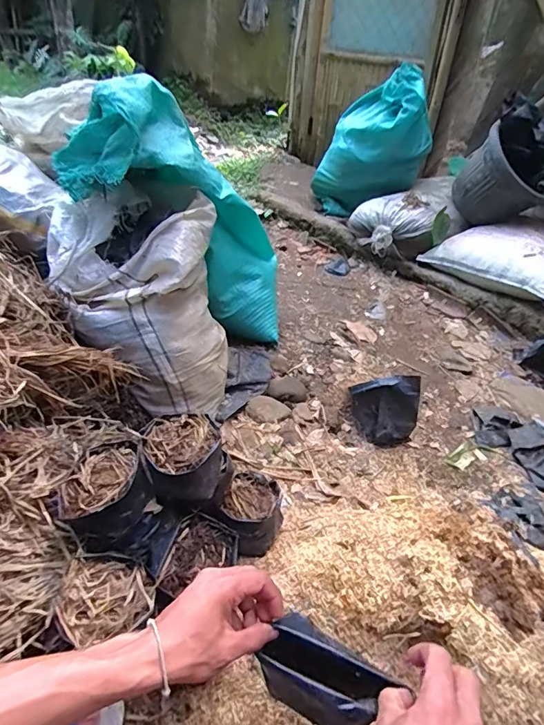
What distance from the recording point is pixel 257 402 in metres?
1.034

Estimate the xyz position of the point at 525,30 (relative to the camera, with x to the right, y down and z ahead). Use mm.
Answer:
(974, -1273, 1664)

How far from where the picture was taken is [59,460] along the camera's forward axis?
655 mm

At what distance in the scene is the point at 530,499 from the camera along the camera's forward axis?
864 millimetres

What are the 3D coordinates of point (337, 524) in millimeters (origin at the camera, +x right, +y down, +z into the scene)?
(111, 272, 728)

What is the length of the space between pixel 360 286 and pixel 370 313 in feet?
0.527

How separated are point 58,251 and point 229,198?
391 millimetres

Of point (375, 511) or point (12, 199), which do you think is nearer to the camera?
point (375, 511)

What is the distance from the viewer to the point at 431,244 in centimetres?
157.5

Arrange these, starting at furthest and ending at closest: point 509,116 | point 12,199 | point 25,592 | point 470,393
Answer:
point 509,116 > point 470,393 > point 12,199 > point 25,592

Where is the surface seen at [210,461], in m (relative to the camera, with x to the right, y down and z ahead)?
(-0.090, 0.146, 0.640)

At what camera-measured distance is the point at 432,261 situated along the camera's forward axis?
157.2cm

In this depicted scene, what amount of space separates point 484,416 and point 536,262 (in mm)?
587

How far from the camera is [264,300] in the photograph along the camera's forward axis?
118.3cm

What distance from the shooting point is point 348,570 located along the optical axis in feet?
2.131

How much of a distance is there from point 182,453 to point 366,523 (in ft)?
1.059

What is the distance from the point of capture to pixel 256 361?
3.751 feet

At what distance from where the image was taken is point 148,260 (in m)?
0.863

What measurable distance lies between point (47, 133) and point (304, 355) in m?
0.896

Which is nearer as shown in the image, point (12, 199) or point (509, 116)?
point (12, 199)

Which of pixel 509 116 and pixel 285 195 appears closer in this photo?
pixel 509 116

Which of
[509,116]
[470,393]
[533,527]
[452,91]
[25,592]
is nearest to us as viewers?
[25,592]

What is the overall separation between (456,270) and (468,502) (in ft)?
3.045
